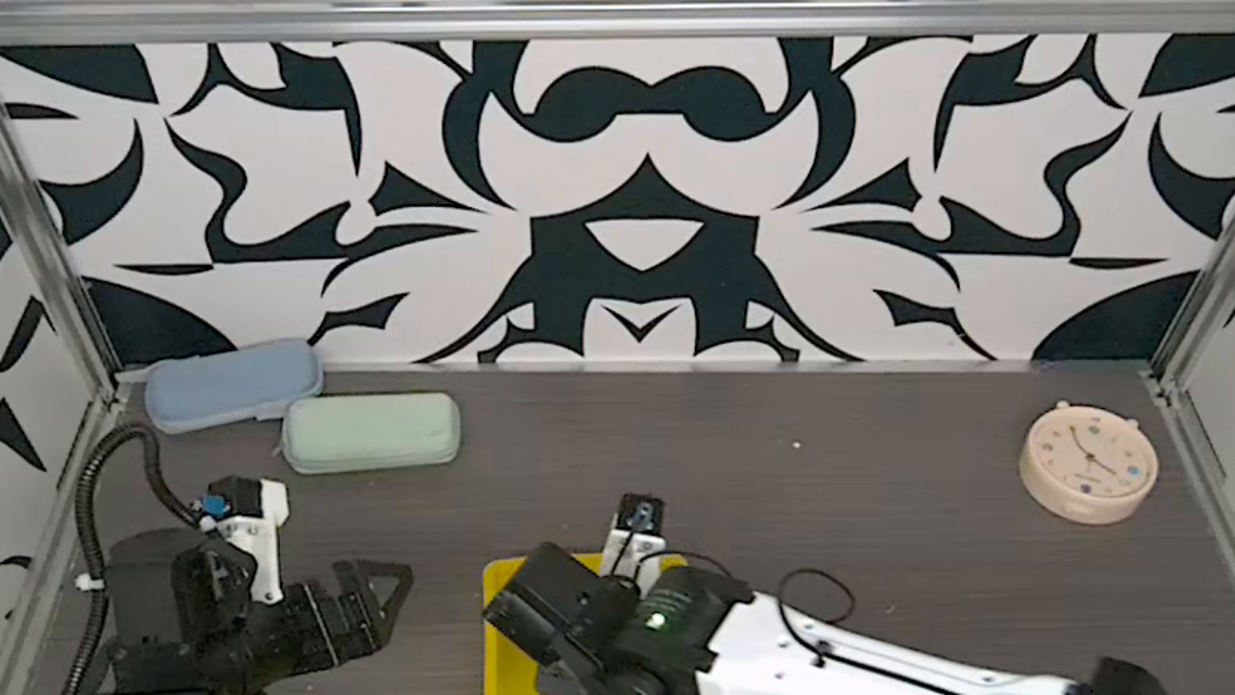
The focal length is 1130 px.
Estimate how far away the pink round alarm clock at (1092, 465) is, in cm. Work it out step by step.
Edges: (1022, 465), (1162, 465)
True span ~ 14.0 cm
Apparent span = 1162 - 1022 = 140 px
Depth = focal length * true span / apparent span = 1130 * 14.0 / 140 = 113.0 cm
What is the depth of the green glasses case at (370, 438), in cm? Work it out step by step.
Edges: (281, 438), (460, 438)
True span ~ 18.2 cm
Apparent span = 460 - 281 = 179 px
Depth = focal length * true span / apparent span = 1130 * 18.2 / 179 = 114.9 cm
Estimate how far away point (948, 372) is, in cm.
125.3
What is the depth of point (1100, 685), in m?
0.510
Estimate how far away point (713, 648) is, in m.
0.587
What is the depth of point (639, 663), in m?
0.605
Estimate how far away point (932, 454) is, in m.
1.158
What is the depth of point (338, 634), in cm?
78.1
